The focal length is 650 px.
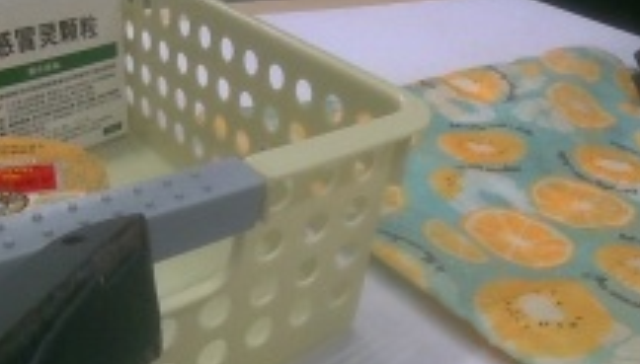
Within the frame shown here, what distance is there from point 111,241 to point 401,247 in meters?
0.183

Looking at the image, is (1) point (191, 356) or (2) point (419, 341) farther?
(2) point (419, 341)

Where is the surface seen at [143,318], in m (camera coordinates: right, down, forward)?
(-0.024, 0.019, 0.092)

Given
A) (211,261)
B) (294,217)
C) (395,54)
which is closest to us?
(294,217)

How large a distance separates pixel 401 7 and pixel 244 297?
0.492 m

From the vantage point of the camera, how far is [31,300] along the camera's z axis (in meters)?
0.071

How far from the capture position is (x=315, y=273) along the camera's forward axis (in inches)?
7.32

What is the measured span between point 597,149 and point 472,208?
12.0 cm

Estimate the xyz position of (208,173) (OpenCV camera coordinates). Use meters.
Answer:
(-0.022, -0.002, 0.133)

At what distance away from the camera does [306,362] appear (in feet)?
0.671

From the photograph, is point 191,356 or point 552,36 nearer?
point 191,356

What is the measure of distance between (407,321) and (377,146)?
90 mm

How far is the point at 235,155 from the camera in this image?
0.836ft

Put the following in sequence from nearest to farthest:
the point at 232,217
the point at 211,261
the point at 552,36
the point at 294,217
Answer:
the point at 232,217
the point at 294,217
the point at 211,261
the point at 552,36

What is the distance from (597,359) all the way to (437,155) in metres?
0.145

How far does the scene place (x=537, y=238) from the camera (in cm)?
27.7

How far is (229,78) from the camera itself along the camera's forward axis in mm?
246

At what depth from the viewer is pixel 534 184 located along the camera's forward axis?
318 millimetres

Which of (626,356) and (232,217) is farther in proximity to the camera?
(626,356)

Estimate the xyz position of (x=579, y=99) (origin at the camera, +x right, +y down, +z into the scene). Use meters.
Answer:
(0.175, -0.056, 0.420)

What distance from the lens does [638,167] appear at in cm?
35.0

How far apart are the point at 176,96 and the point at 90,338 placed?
0.212 metres

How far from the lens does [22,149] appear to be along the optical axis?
0.249 meters
